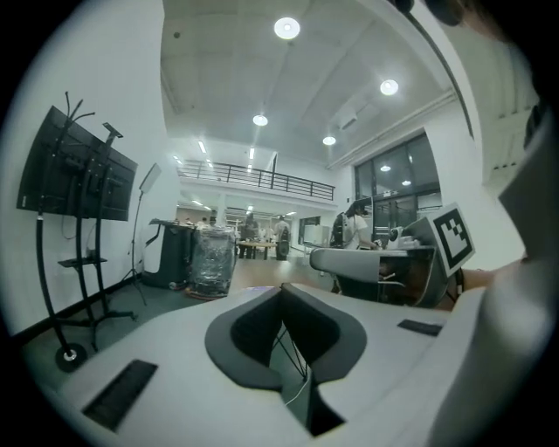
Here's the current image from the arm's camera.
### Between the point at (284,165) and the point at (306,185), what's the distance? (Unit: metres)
My estimate is 1.435m.

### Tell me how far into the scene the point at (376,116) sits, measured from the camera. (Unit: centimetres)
Its depth is about 346.3cm.

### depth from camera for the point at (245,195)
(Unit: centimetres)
That's 496.0cm.

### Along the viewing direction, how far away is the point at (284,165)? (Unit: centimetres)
Roughly 608.5cm.

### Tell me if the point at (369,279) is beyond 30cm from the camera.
no

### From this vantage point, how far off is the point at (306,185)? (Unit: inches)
It's about 243.1in away.

